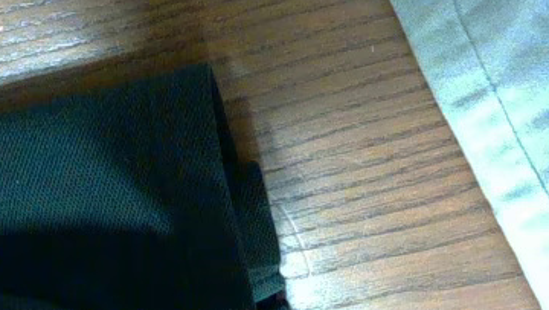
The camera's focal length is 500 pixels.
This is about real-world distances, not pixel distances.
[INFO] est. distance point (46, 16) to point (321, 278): 10 cm
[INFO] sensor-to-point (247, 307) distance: 13 cm
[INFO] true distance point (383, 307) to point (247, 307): 5 cm
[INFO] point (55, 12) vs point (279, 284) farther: Point (279, 284)
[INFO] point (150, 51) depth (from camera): 12 cm
